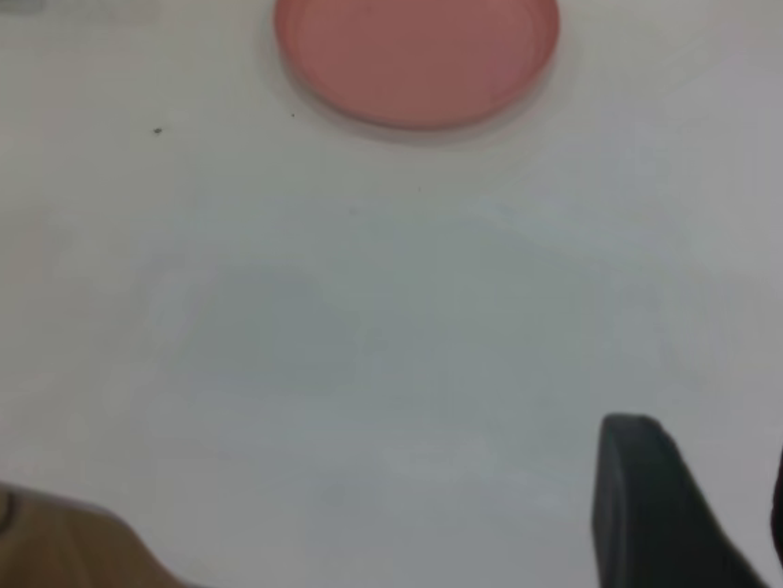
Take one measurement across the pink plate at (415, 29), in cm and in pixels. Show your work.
Real size ≈ 19.9 cm
Edge pixels: (275, 30), (557, 30)
Size in pixels = 557 − 275 = 282 px
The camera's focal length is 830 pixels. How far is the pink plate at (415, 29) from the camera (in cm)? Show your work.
Depth = focal length × real size / size in pixels = 830 × 19.9 / 282 = 58.6 cm
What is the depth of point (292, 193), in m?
0.534
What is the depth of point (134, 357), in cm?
47.6
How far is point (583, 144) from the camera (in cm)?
55.3
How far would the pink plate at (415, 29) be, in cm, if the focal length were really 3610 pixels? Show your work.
Depth = focal length × real size / size in pixels = 3610 × 19.9 / 282 = 254.7 cm
